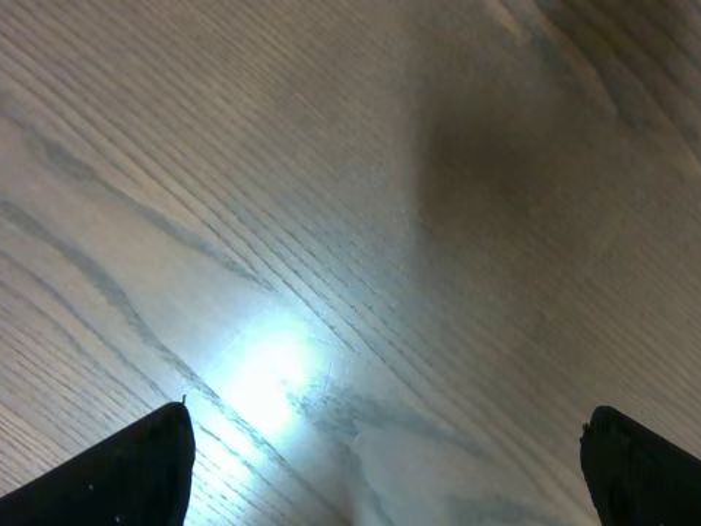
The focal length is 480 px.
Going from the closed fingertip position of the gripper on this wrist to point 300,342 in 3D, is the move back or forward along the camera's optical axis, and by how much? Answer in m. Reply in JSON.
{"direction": "forward", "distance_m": 0.164}

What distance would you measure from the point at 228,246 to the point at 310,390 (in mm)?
89

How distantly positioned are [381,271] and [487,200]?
6.6cm

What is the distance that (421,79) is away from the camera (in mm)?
240

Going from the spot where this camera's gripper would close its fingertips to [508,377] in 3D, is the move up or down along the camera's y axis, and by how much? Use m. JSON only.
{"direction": "down", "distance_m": 0.028}

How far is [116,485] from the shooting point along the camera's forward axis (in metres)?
0.073

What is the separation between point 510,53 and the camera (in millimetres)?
235

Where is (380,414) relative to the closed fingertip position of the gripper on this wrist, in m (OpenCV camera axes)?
(0.010, 0.048, 0.162)

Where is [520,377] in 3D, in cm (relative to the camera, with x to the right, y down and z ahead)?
(9.1, 6.2, 24.8)

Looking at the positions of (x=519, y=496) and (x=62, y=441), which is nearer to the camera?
(x=519, y=496)

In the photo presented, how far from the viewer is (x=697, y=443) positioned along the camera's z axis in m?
0.240

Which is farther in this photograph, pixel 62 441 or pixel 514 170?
pixel 62 441

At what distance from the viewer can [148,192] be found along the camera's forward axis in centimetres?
26.1

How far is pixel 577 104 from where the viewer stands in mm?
233

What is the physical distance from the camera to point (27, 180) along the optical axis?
268mm

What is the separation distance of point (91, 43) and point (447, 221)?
0.684 feet

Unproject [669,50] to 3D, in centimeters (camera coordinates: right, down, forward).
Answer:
(16.1, -10.8, 22.6)

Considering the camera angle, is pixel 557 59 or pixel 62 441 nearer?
pixel 557 59

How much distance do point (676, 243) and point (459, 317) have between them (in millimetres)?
120

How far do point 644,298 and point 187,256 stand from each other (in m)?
0.244

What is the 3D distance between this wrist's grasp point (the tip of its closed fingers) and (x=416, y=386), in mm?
165

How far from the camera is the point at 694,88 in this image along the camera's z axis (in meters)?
0.226

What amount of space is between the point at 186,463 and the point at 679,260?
9.83 inches

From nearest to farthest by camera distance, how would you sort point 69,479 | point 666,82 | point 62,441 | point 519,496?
point 69,479 < point 666,82 < point 519,496 < point 62,441

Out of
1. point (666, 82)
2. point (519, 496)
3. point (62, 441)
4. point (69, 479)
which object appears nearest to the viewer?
point (69, 479)

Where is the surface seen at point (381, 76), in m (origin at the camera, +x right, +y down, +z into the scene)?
(0.016, -0.096, 0.243)

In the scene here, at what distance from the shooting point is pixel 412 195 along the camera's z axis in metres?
0.246
